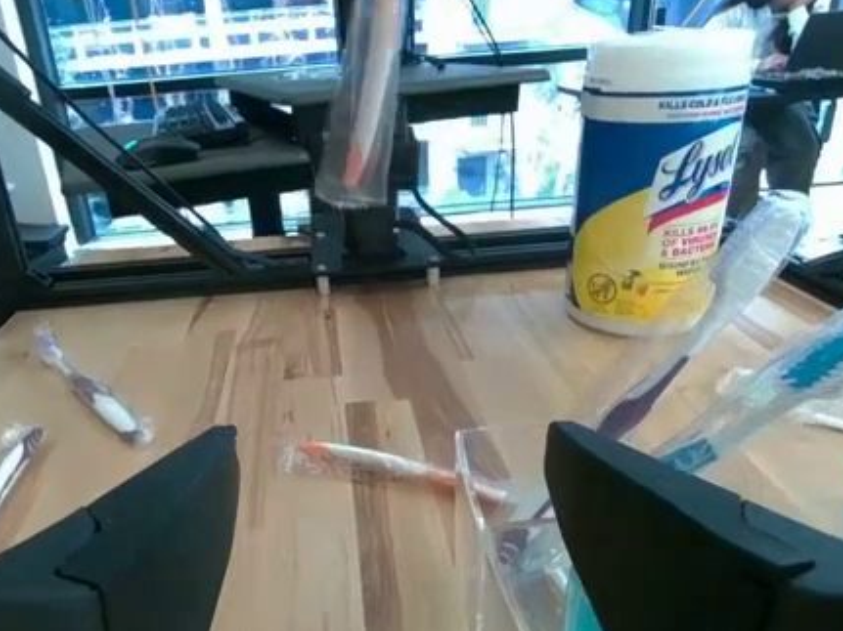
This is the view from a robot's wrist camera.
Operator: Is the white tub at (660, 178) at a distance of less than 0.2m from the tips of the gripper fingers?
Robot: No
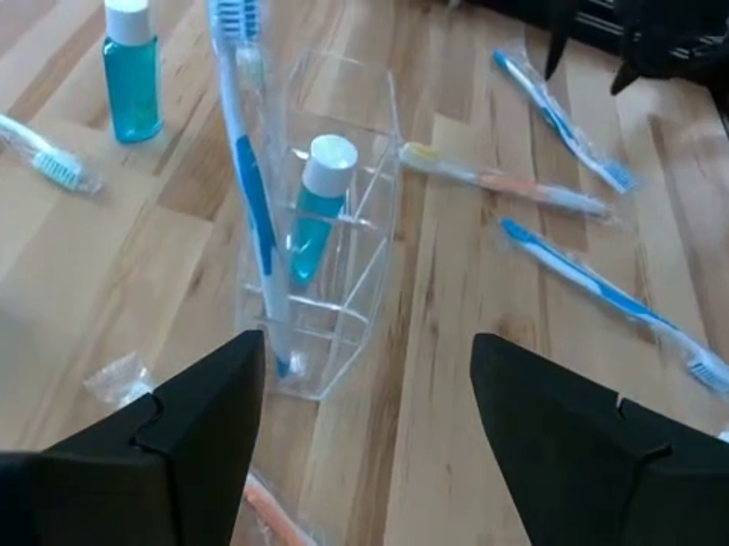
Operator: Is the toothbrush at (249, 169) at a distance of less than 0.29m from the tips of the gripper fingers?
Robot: Yes
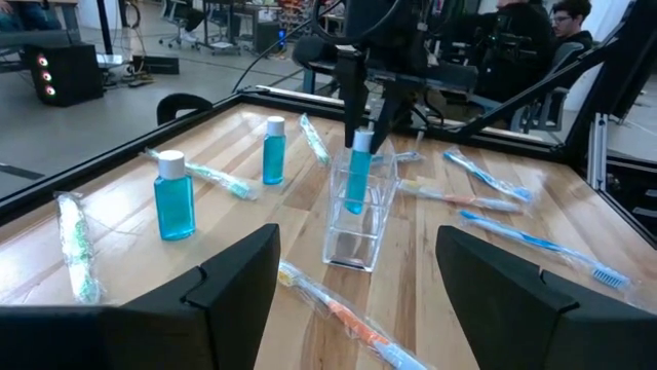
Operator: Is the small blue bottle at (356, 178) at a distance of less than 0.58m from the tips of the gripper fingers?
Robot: Yes
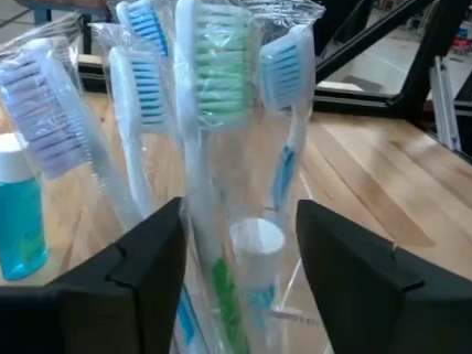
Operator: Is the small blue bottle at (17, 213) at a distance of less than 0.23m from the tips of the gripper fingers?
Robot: Yes
